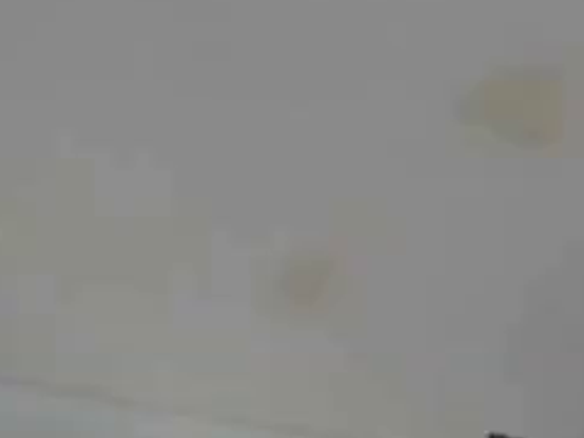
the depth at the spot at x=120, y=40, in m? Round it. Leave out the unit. 0.69
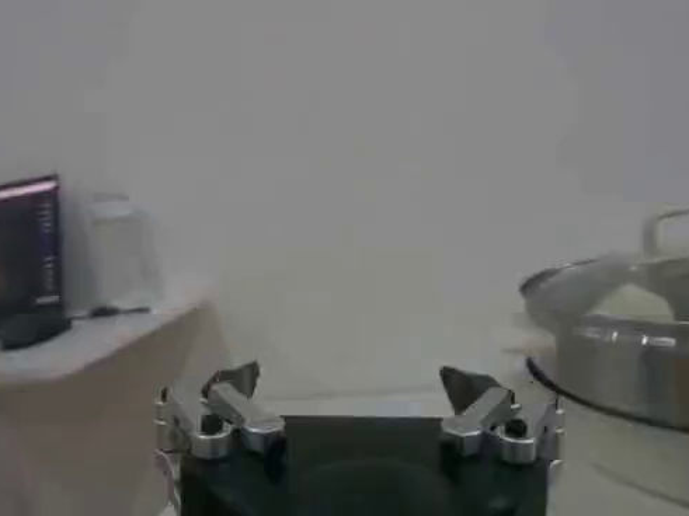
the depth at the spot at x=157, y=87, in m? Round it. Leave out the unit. 0.82
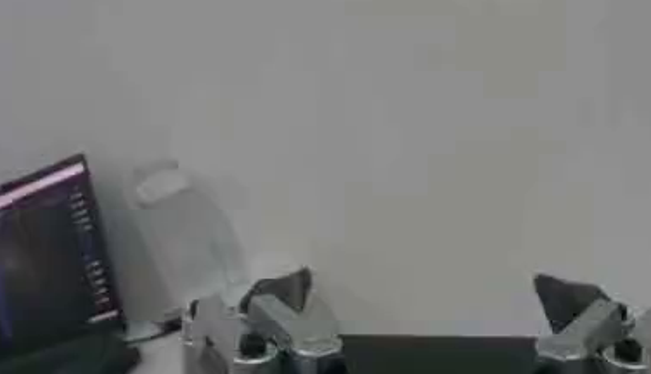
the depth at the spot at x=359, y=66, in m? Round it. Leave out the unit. 0.72
